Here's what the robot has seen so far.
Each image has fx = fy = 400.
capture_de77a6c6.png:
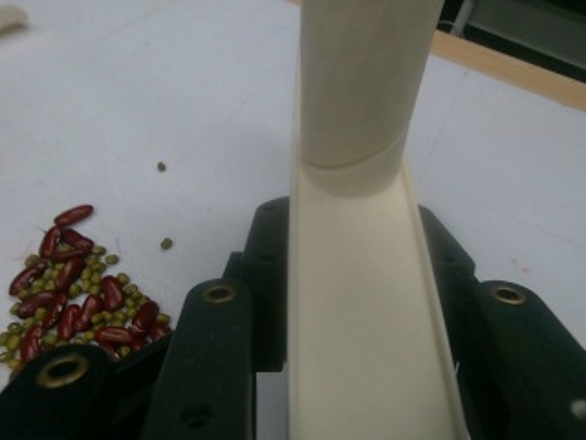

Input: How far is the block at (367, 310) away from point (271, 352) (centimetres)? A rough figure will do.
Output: 2cm
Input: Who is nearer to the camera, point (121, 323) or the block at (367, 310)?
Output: the block at (367, 310)
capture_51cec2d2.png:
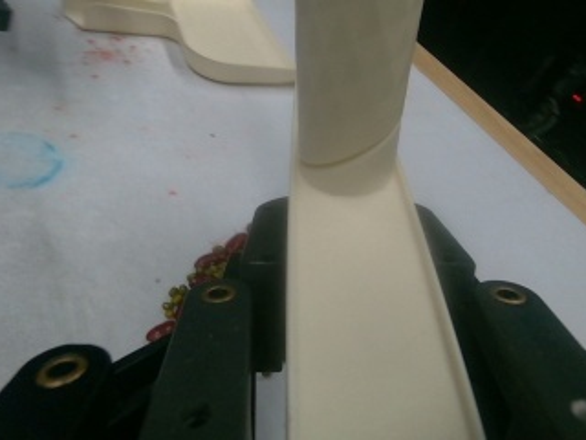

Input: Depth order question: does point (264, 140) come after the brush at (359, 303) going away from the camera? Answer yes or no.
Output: yes
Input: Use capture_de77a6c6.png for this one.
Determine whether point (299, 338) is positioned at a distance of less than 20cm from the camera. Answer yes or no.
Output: yes
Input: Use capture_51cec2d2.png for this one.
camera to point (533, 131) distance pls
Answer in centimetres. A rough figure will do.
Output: 166cm
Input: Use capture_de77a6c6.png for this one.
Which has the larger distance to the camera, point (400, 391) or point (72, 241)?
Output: point (72, 241)
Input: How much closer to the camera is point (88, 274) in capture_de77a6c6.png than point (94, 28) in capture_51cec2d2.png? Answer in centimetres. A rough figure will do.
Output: 16cm
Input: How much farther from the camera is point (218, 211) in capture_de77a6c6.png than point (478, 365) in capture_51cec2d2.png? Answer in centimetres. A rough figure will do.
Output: 13cm
